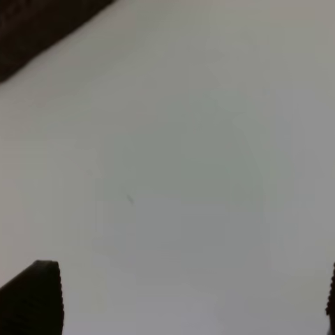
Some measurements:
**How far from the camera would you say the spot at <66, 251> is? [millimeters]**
about 423 millimeters

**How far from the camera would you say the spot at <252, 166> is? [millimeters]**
about 413 millimeters

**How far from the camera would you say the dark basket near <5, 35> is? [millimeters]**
about 378 millimeters

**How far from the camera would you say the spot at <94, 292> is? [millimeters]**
about 413 millimeters

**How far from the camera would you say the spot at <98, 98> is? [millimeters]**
about 445 millimeters

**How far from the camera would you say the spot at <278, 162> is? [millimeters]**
about 411 millimeters

